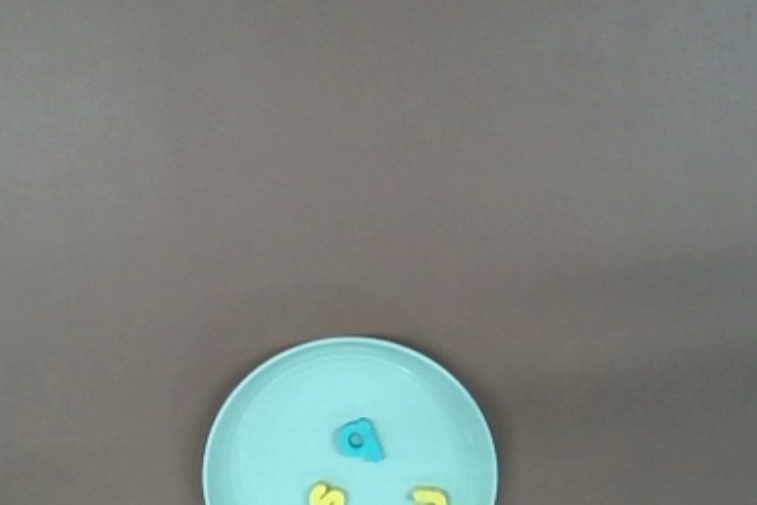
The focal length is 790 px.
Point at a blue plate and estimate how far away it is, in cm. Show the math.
Pixel: (348, 481)
Endpoints: (204, 476), (495, 476)
Size in the image = 495 - 204 = 291 px
True size ≈ 19.6 cm
Distance = focal length × true size / size in the image = 790 × 19.6 / 291 = 53.2 cm
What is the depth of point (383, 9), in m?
0.50
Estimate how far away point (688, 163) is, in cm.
50.9
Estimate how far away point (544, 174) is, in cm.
51.3
